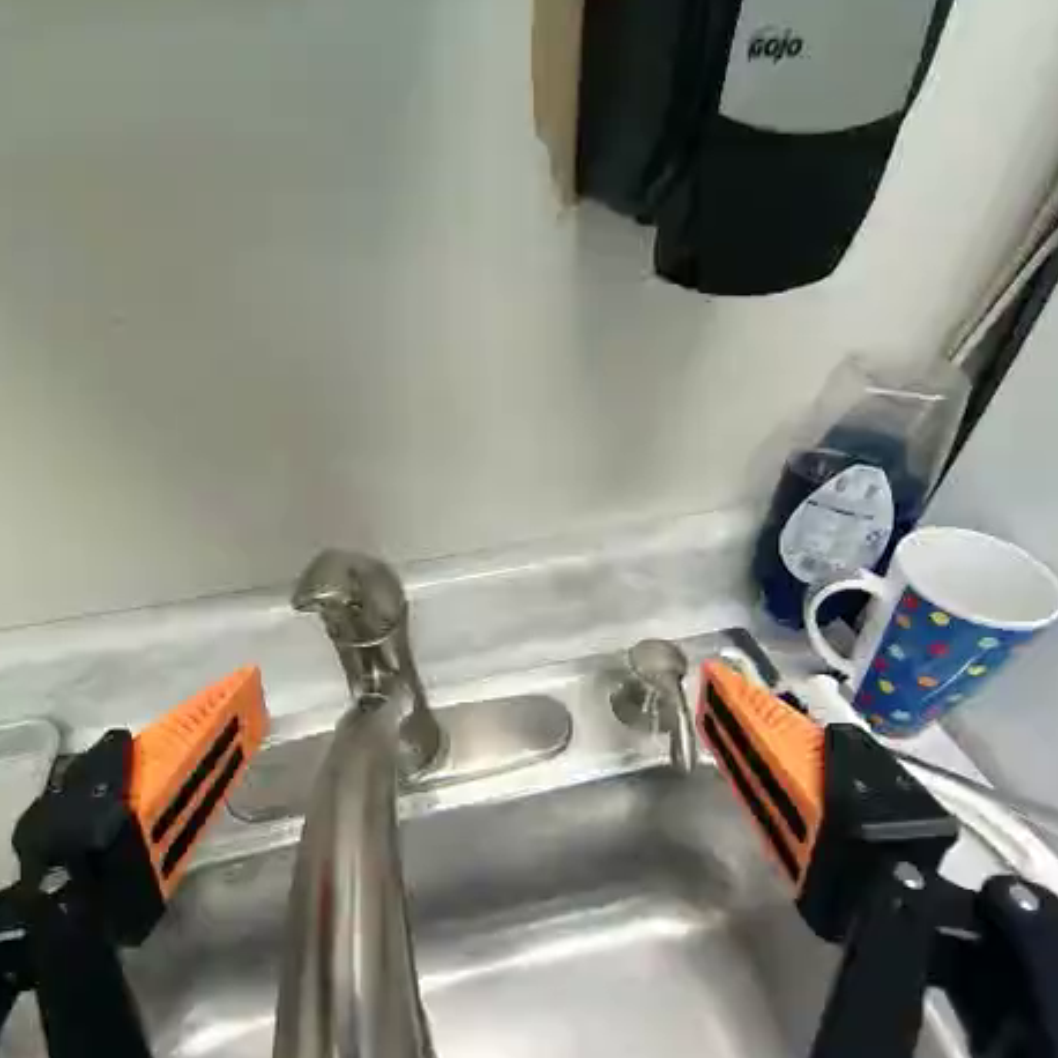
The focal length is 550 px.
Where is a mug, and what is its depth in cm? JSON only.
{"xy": [966, 597], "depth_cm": 33.4}
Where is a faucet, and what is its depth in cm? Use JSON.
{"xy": [349, 1008], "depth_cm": 15.2}
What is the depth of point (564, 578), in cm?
45.1
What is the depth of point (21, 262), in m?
0.257
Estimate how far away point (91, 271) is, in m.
0.266
